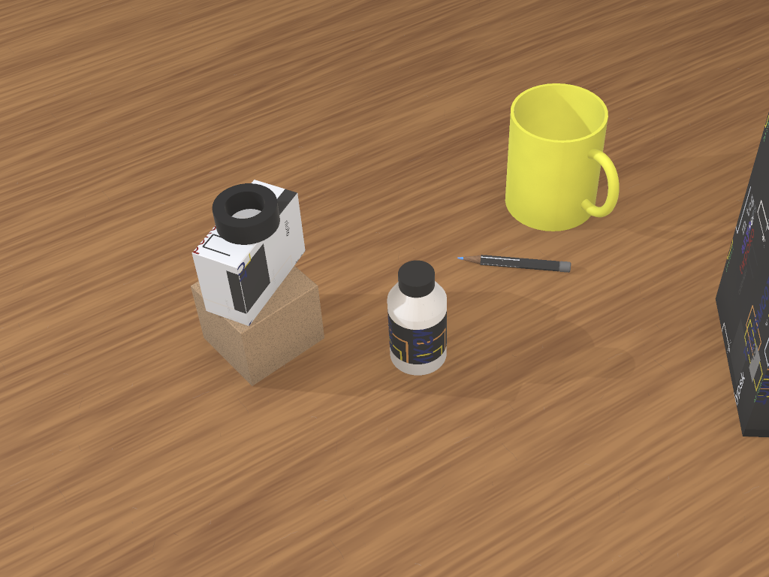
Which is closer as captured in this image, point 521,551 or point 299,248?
point 521,551

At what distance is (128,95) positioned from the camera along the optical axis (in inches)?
46.96

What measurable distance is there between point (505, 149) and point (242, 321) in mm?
394

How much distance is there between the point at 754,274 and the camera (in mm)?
815

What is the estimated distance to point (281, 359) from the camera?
2.950ft

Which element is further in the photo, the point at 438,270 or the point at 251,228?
the point at 438,270

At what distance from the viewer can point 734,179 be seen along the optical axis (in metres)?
1.051

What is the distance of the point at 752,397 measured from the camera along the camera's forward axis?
81.0 cm

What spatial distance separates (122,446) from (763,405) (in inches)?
20.35

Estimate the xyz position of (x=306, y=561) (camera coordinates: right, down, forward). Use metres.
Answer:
(-0.058, 0.205, 0.776)

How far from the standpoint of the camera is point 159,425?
0.868 meters

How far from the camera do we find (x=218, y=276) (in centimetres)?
81.5

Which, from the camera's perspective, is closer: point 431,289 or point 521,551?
point 521,551

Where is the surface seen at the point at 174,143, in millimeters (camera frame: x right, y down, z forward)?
(-229, -158, 1128)

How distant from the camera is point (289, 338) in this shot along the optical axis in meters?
0.890

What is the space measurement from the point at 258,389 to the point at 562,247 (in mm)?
324

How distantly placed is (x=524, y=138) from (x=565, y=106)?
85mm
